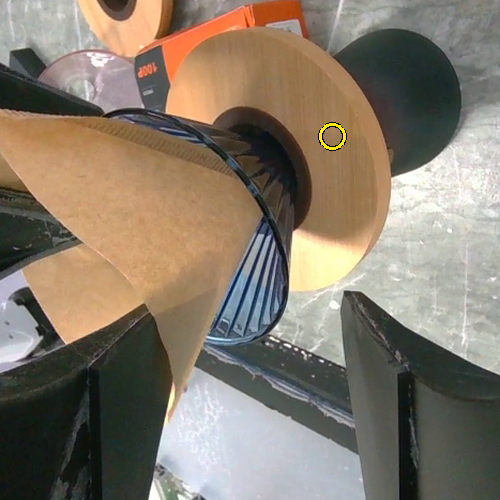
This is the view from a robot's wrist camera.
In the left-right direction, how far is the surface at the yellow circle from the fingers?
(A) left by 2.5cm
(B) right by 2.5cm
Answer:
B
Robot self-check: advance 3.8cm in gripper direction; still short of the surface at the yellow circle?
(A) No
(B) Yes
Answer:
B
